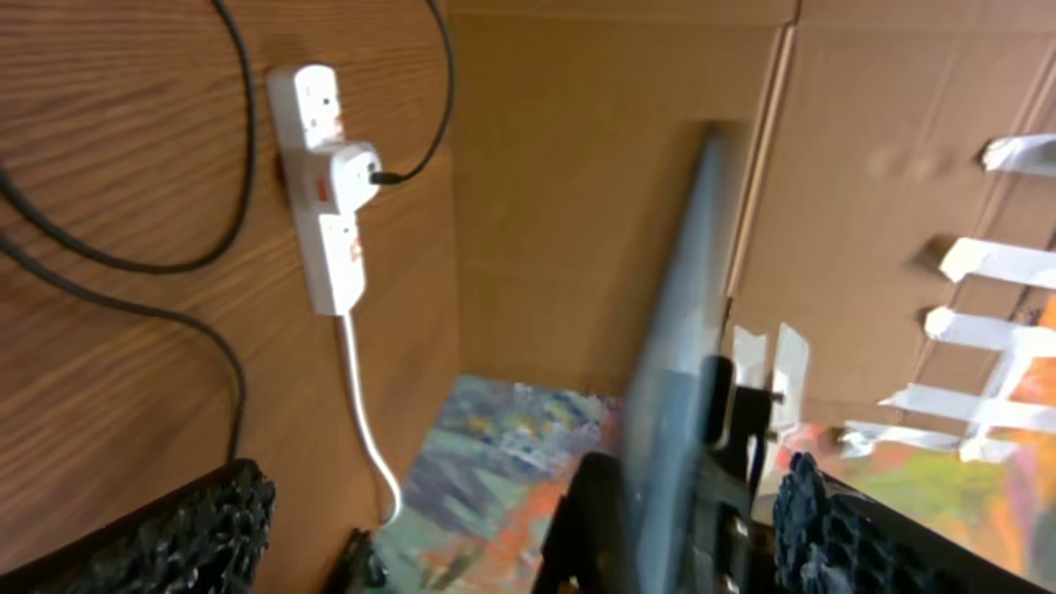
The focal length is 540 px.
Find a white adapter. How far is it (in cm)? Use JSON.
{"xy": [327, 164], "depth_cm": 39.1}
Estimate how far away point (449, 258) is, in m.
0.86
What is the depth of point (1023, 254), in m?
0.73
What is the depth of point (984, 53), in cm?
63.1
